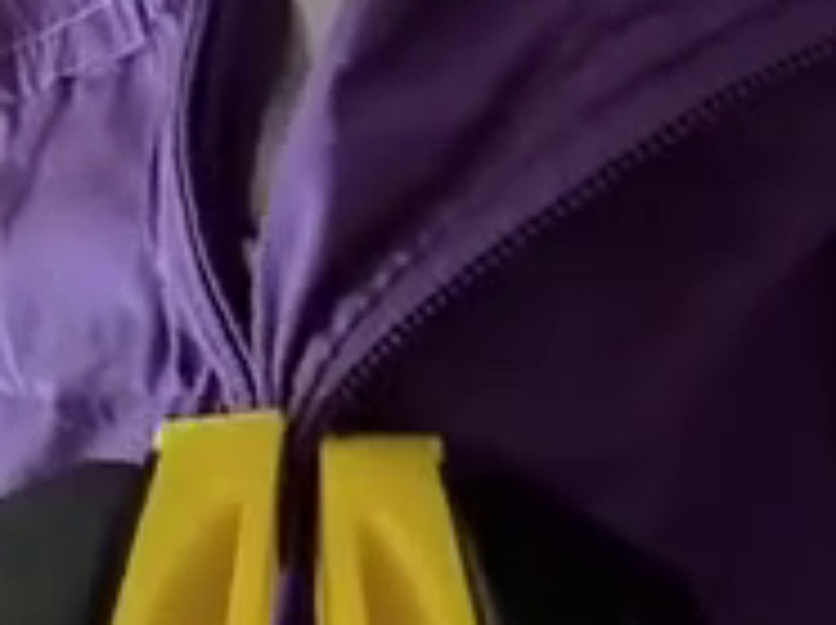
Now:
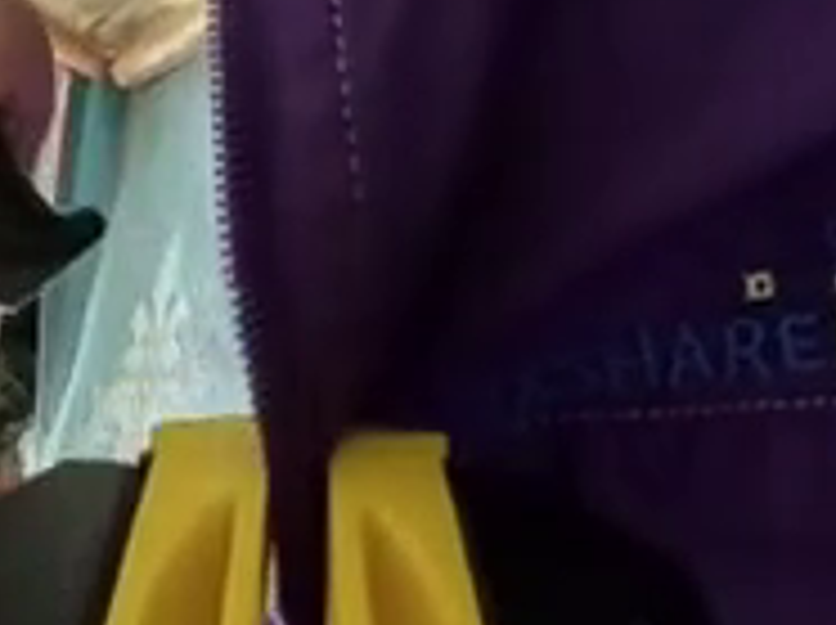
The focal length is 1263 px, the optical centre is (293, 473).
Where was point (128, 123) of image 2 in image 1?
out of view
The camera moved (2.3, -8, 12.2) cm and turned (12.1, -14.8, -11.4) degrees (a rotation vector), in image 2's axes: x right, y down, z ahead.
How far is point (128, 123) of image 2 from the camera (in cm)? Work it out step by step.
Same point in image 1: out of view, so can't triangulate
Depth by eye ≈ 82.6 cm
